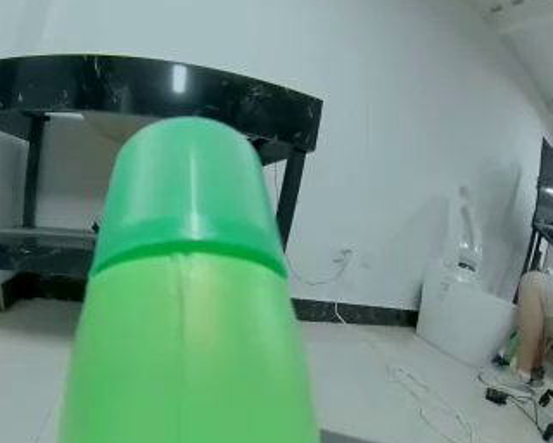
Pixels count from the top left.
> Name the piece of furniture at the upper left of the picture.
A black table
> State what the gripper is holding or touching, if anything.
No gripper fingers can be seen, so it isn't clear whether anything is being held or touched.
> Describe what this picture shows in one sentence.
A green object with a darker green, cap-like top fills the foreground of a white-walled room, with a black table behind it and a white object, loose cables and part of a person's leg to the right.
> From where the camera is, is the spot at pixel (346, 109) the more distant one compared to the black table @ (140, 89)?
Yes.
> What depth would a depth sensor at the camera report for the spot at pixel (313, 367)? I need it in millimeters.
913mm.
